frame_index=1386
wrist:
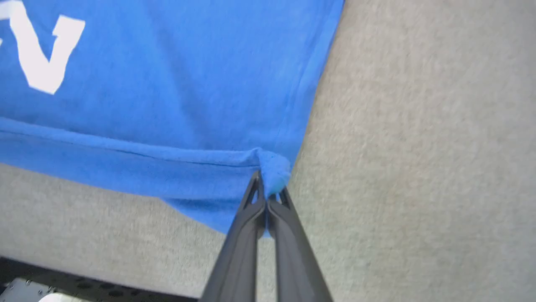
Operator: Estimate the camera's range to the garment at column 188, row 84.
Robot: 14.3 cm
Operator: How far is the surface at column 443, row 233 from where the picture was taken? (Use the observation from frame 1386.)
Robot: 14.1 cm
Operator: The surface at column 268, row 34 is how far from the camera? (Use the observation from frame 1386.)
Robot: 14.5 cm
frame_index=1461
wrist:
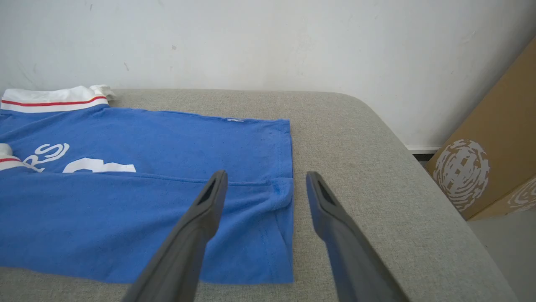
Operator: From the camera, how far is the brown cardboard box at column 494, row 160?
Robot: 56.1 cm
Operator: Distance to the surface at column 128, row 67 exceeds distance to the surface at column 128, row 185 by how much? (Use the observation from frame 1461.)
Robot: 27.7 cm
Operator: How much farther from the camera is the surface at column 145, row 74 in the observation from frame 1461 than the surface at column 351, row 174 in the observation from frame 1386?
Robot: 37.9 cm
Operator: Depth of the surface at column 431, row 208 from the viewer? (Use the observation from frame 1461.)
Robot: 26.0 cm
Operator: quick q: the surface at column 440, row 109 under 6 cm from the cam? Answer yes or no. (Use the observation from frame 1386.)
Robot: no
